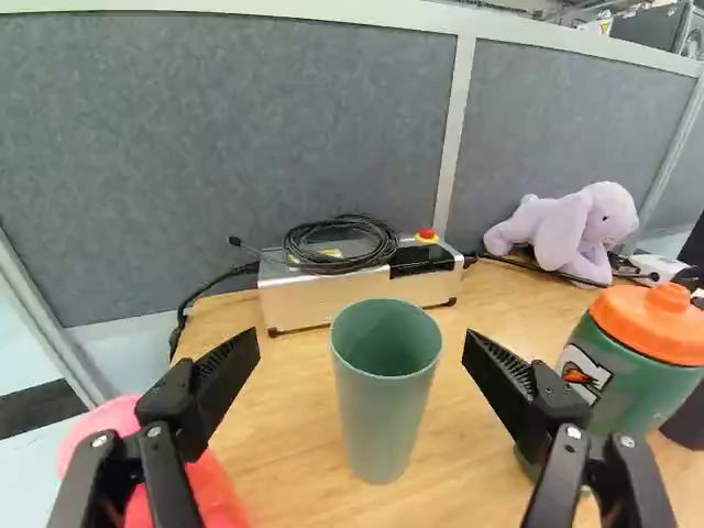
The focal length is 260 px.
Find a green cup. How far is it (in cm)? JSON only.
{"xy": [385, 341], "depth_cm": 26.1}
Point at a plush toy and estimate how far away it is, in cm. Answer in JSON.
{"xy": [568, 230], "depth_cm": 52.3}
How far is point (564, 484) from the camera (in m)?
0.085
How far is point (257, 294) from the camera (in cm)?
56.3
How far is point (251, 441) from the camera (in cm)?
29.5
